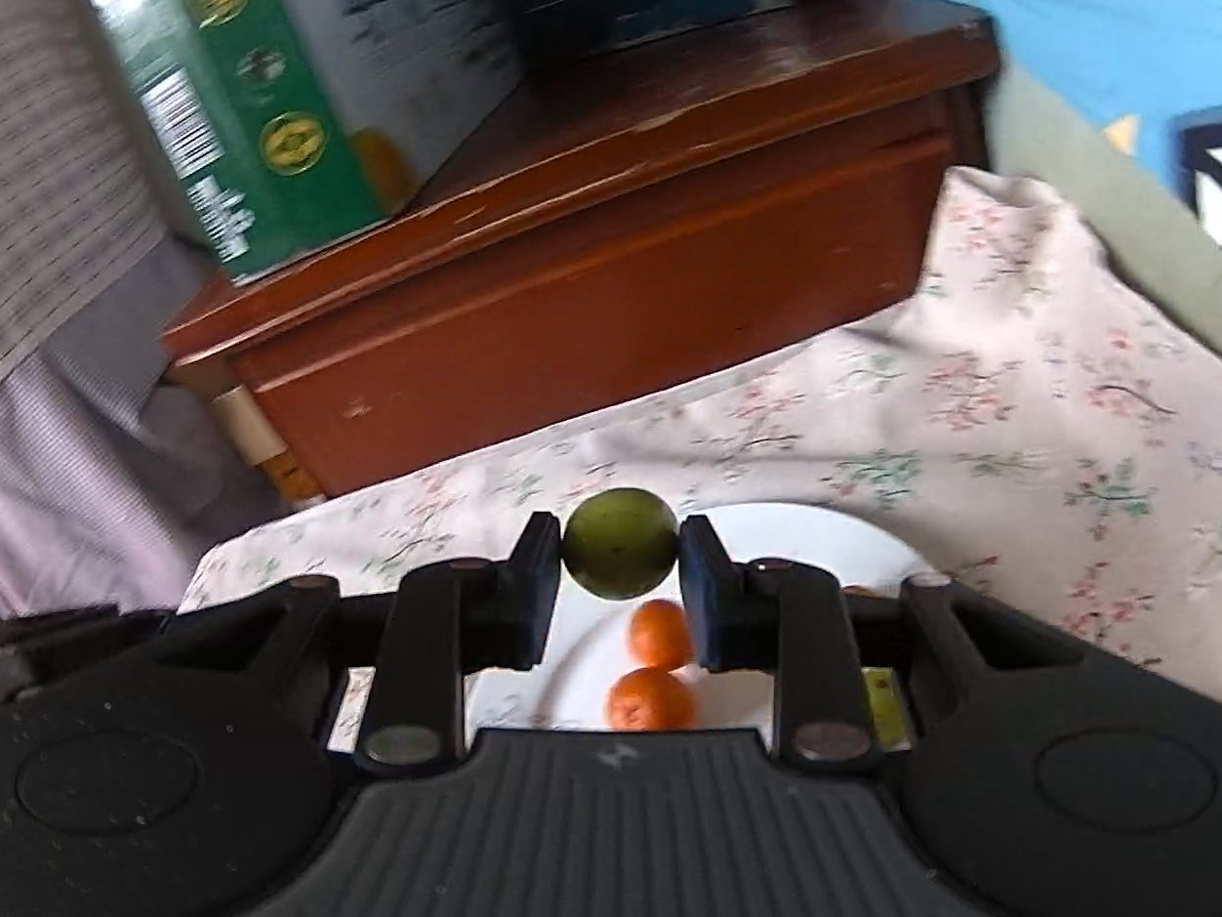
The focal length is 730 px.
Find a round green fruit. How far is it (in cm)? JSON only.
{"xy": [620, 556], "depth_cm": 13.5}
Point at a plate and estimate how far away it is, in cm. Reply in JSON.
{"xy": [821, 534], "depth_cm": 29.9}
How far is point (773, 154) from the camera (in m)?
0.345
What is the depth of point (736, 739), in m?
0.057
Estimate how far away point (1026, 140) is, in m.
0.307
